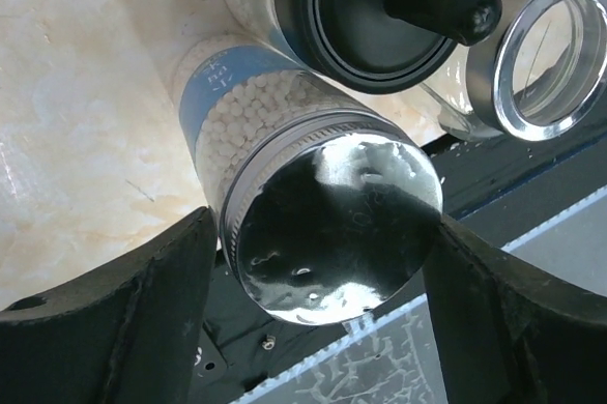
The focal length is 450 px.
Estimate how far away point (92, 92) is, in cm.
21.5
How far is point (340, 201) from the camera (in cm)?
11.2
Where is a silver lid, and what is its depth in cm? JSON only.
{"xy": [331, 212], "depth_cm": 11.2}
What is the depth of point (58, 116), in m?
0.213
